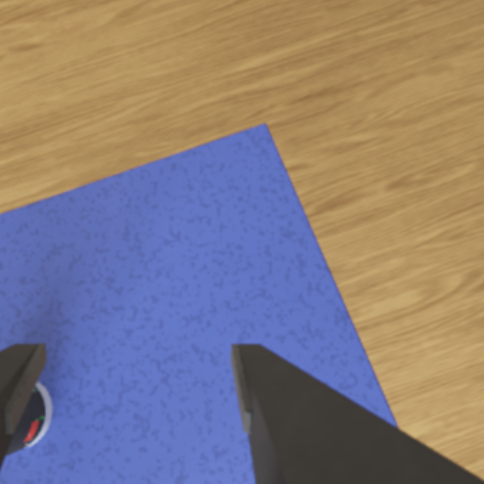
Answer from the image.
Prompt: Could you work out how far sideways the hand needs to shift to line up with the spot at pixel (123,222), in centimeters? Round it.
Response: left 4cm

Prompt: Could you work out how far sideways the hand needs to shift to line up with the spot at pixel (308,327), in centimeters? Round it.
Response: right 12cm

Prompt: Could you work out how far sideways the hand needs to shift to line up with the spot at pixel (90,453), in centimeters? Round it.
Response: left 6cm

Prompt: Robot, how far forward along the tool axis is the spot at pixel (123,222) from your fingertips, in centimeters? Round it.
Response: 32cm

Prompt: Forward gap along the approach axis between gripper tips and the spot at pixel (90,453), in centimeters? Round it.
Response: 22cm

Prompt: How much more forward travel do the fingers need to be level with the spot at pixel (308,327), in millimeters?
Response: 252mm

